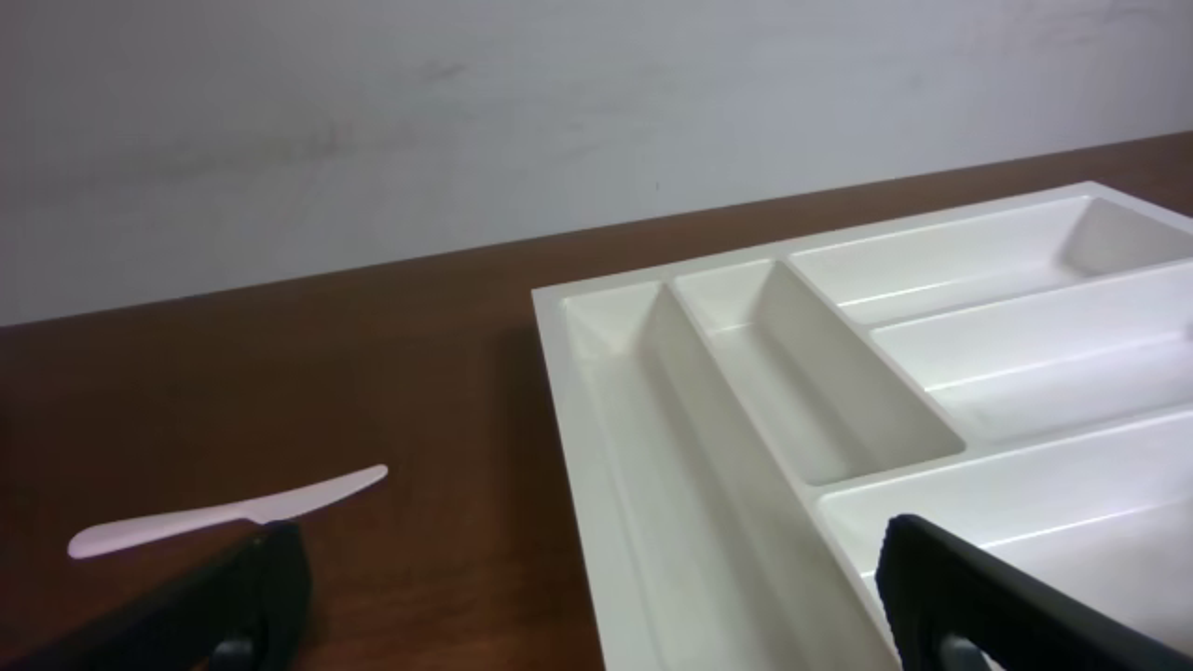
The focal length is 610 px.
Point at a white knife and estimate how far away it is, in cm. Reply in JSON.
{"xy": [101, 539], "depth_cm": 33.8}
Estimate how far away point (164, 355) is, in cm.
51.3
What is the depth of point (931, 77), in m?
0.59
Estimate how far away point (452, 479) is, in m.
0.35
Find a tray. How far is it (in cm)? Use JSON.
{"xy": [925, 364], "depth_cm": 35.5}
